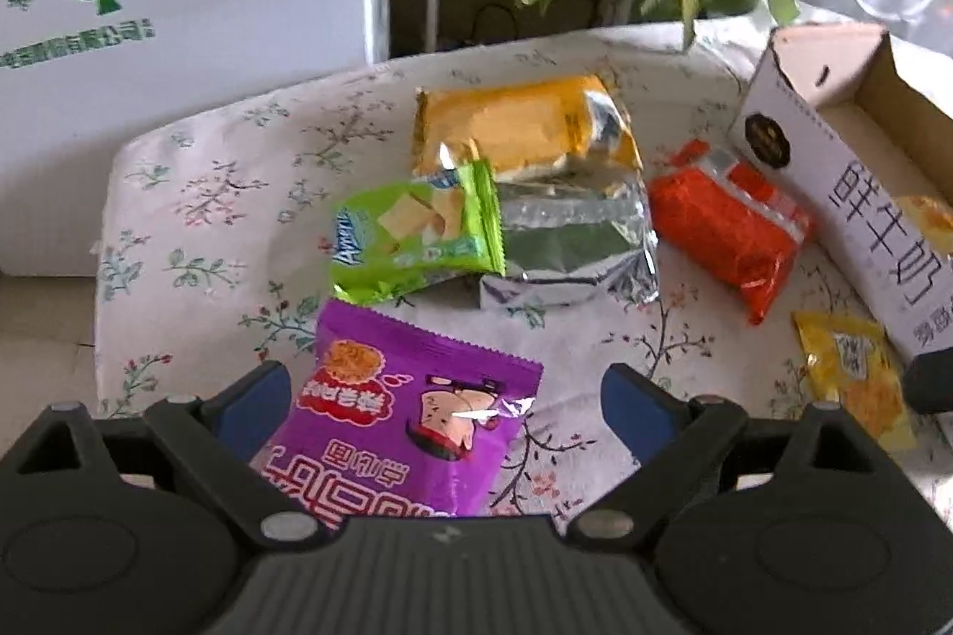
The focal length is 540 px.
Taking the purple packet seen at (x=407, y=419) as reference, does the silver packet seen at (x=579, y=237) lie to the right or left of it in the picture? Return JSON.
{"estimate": "right"}
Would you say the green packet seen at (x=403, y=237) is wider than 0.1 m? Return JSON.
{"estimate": false}
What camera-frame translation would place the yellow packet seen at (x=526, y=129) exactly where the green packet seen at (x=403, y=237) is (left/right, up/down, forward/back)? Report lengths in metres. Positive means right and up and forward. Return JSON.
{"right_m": -0.060, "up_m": -0.056, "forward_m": -0.034}
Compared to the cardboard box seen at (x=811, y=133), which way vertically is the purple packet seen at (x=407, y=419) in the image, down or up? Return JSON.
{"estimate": "down"}
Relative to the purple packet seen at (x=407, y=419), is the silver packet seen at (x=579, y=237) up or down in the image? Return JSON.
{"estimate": "up"}
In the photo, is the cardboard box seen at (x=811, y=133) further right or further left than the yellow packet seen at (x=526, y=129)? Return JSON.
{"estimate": "right"}
